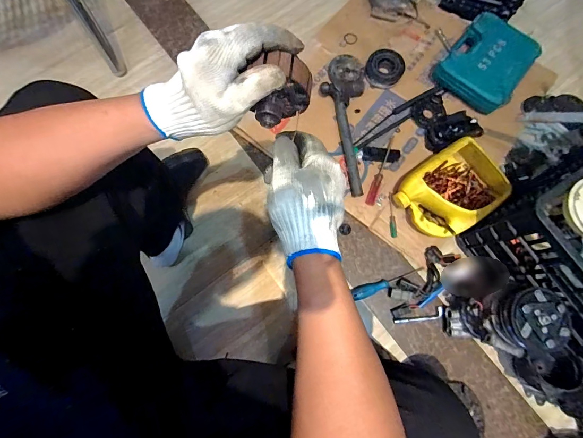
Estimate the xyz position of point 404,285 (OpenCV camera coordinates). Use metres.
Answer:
(0.272, 0.161, 0.757)

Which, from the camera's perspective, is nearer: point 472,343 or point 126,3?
point 472,343

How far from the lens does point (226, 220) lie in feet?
2.675

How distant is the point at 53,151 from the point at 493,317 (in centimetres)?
73.9

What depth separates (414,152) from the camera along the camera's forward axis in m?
0.843

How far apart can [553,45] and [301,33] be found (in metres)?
0.778

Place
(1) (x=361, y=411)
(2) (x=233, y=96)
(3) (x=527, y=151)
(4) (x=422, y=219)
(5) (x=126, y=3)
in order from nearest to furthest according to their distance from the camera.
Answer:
(1) (x=361, y=411) < (2) (x=233, y=96) < (4) (x=422, y=219) < (3) (x=527, y=151) < (5) (x=126, y=3)

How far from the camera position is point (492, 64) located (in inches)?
33.48

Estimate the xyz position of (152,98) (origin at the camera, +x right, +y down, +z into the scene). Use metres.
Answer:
(-0.135, -0.118, 0.306)

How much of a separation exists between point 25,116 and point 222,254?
0.536 metres

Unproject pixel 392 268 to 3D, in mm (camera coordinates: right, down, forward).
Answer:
(253, 125, 790)

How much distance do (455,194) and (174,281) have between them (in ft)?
2.415

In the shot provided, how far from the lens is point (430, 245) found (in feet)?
2.585

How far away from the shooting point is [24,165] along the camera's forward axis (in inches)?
11.31

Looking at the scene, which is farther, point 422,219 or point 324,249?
point 422,219

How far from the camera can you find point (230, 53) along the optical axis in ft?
0.874

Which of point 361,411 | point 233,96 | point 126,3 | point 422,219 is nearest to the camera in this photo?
point 361,411

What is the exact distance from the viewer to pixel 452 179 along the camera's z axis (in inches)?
31.23

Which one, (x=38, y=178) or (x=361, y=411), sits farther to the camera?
(x=38, y=178)

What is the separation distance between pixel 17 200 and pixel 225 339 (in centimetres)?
55.5

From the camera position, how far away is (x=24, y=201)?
0.306 m

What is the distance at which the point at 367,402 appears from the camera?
246 mm

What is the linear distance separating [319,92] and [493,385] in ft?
2.814
